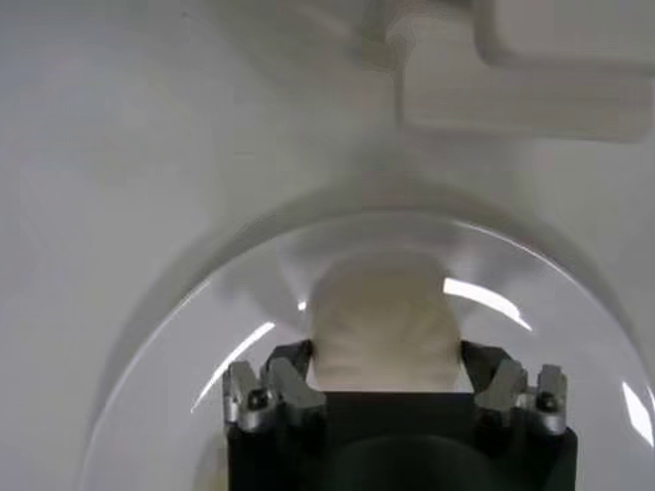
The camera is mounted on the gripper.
- Under 40 cm from the camera, the point at (184,274)?
- yes
- ok so the point at (355,432) and the point at (330,118), which one is further away from the camera in this shot
- the point at (330,118)
- How far does the camera sit from the point at (312,204) (centimeters)? Round it.
- 24 cm
- The point at (107,414) is how far from the point at (120,368) (centimeters)? Round it.
- 2 cm
- i need the depth for the point at (107,414)
Measure in centimeters. Round it.
- 23 cm
